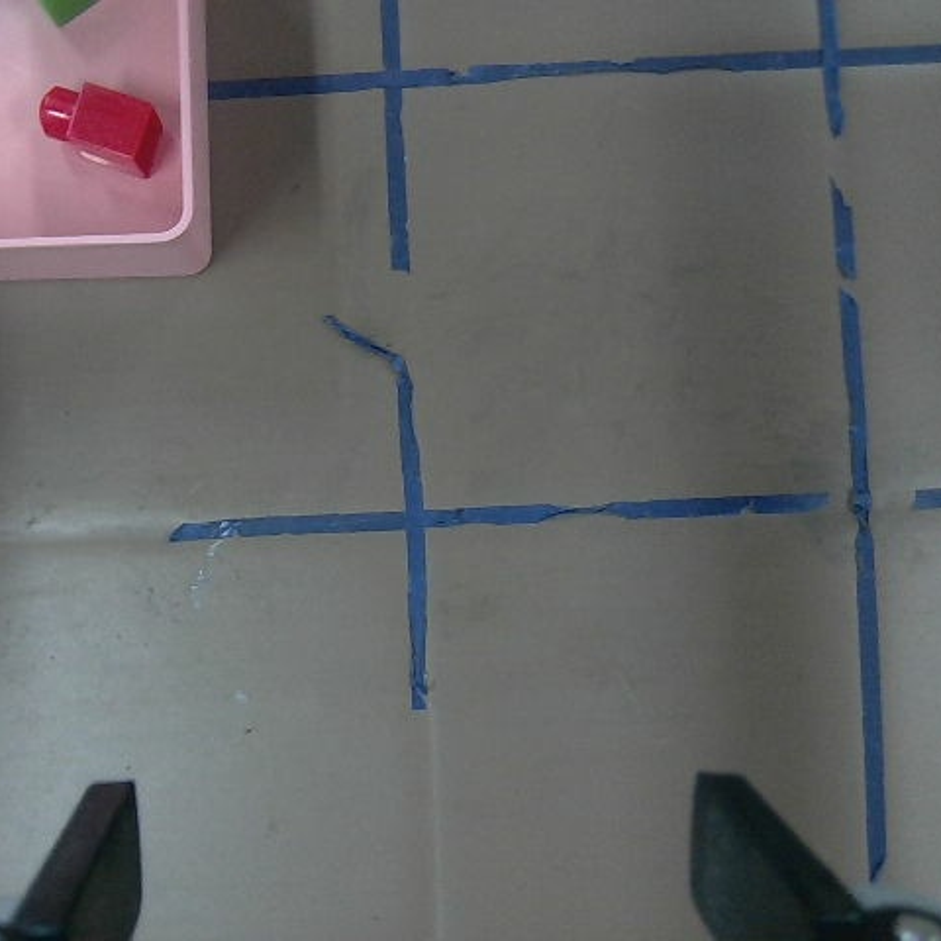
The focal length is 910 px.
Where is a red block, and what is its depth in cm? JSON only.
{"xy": [110, 126], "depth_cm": 46.1}
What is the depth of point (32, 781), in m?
0.492
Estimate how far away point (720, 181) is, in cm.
49.0
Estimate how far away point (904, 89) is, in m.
0.489
